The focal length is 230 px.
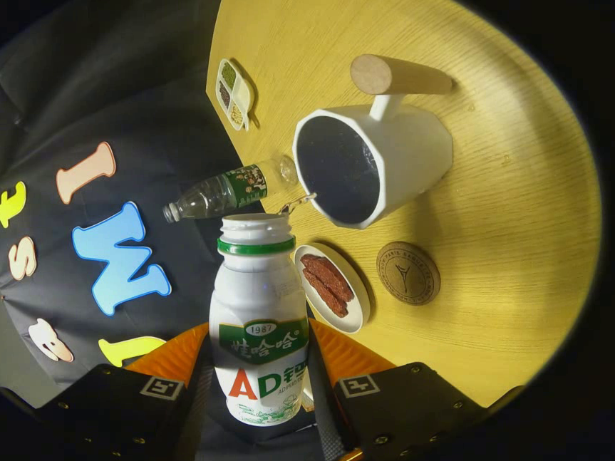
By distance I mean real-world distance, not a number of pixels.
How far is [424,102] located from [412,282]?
189 mm

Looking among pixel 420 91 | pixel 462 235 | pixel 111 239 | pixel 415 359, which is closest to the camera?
pixel 420 91

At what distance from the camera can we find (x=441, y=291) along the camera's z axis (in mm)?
193

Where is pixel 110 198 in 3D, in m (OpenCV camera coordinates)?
(-0.616, -0.120, 0.539)

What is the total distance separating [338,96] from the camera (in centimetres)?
20.2

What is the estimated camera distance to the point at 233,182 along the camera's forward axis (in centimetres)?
30.2

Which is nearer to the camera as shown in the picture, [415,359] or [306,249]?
[415,359]

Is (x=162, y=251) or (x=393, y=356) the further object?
(x=162, y=251)

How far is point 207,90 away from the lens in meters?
0.570

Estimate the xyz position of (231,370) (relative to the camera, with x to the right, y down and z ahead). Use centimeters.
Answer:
(-3.7, 8.7, 10.0)

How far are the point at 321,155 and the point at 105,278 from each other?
0.753 meters

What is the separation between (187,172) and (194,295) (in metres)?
0.434

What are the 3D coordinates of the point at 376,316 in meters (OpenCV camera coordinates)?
(0.105, 0.140, 0.311)

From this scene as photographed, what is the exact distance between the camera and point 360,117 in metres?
0.091

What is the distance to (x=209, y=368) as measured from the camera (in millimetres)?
97

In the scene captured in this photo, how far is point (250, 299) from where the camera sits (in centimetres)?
9.9

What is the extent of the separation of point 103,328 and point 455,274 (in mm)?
878

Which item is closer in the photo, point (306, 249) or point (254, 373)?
point (254, 373)

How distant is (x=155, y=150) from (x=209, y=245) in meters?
0.413

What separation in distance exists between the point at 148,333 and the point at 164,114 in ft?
2.834

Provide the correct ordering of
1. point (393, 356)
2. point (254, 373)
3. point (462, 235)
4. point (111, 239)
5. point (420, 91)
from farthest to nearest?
point (111, 239) → point (393, 356) → point (462, 235) → point (254, 373) → point (420, 91)

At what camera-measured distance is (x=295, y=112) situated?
278 mm

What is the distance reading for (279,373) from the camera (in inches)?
4.08
